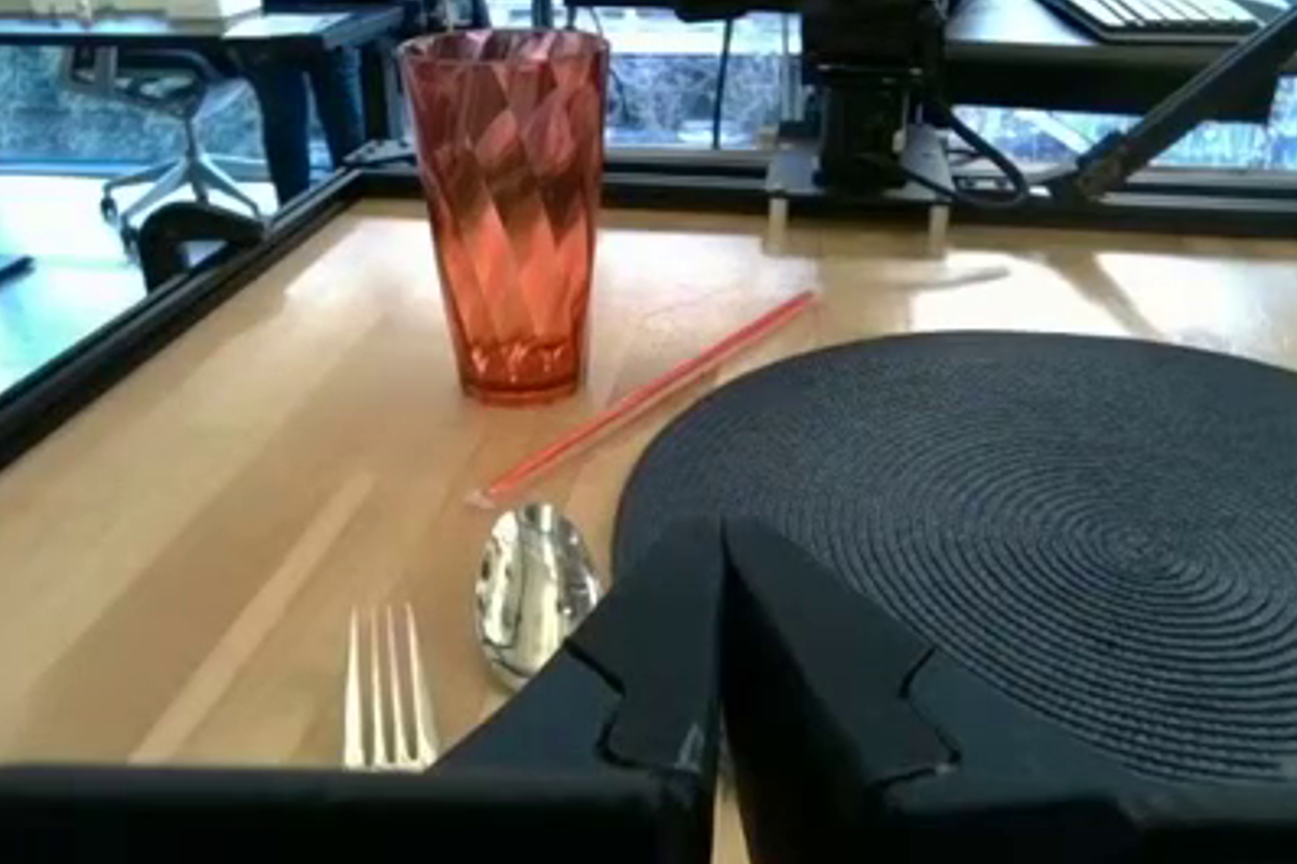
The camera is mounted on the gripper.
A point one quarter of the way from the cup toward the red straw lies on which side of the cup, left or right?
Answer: right
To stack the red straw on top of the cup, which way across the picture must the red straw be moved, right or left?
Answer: left
